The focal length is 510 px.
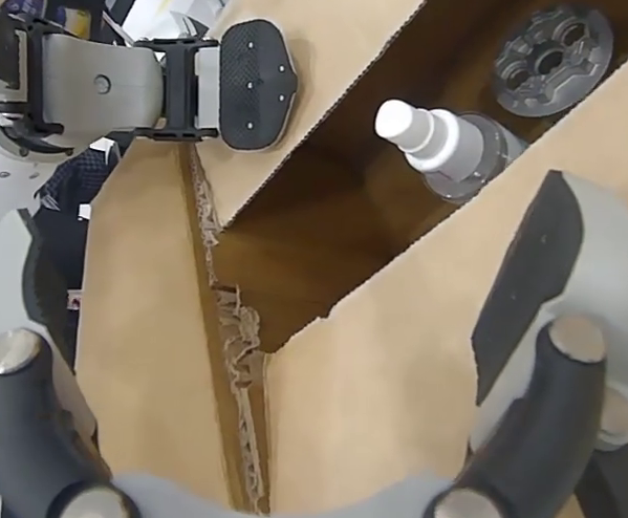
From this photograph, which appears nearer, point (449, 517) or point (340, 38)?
point (449, 517)

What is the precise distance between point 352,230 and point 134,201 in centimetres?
13.5

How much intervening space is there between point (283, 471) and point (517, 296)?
5.09 inches

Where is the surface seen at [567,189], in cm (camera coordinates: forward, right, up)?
(9.0, 4.5, 1.2)

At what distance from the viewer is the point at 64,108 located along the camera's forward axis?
0.214m

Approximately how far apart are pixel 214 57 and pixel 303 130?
6.0 cm

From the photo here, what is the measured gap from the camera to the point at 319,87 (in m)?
0.210

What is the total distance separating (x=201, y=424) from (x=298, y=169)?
0.175 m

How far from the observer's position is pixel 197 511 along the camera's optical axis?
0.069 meters

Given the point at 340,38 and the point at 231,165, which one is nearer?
the point at 340,38

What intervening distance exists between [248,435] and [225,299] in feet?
0.185

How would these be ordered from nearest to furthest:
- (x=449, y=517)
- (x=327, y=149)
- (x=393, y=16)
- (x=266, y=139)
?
(x=449, y=517) < (x=393, y=16) < (x=266, y=139) < (x=327, y=149)

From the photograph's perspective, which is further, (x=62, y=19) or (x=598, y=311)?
(x=62, y=19)

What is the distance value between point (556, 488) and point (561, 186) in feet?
0.161

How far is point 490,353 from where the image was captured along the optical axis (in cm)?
9.2

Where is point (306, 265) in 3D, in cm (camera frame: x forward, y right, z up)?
(27.8, -0.5, -0.5)

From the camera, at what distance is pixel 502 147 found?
0.198 metres

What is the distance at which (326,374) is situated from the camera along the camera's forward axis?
0.187m

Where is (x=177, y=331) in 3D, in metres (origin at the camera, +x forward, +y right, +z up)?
(0.234, -0.061, -0.033)

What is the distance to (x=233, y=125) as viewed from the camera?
0.230m

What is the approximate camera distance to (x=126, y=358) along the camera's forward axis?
10.31 inches

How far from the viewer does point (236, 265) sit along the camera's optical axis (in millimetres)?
244

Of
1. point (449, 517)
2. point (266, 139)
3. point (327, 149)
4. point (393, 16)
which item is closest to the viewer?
point (449, 517)
